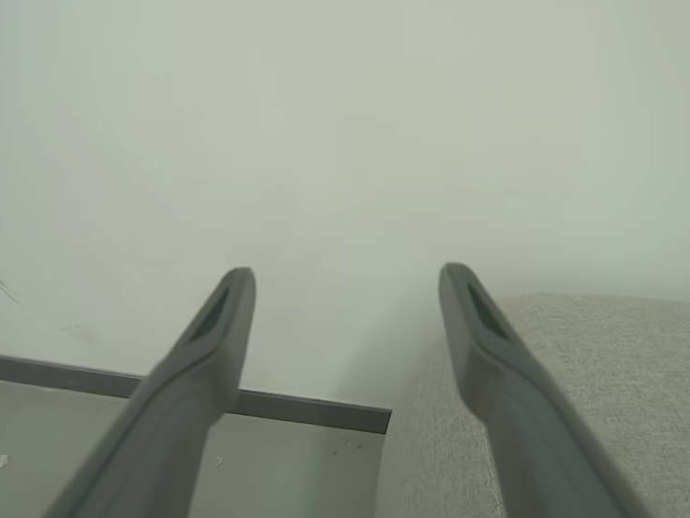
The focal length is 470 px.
Input: What's the camera depth reading for the spot at 353,398 (centimetres)? Digits only.
Output: 58
Input: Which of the spot at 123,437 and the spot at 238,462 is the camera farther from?
Output: spot at 238,462
Input: The spot at 339,250 is it farther from camera than the spot at 343,479? Answer yes or no.
Output: no
Input: How far into the scene is the spot at 75,435, counting from the camera (centimetres)? Digits only.
Output: 56
Input: i need the depth for the spot at 135,482
I need it in centimetres. Digits only.
Output: 6
Input: Please give distance of the spot at 135,482 from the spot at 339,250. I need it in centimetres. Digits only.
Output: 39
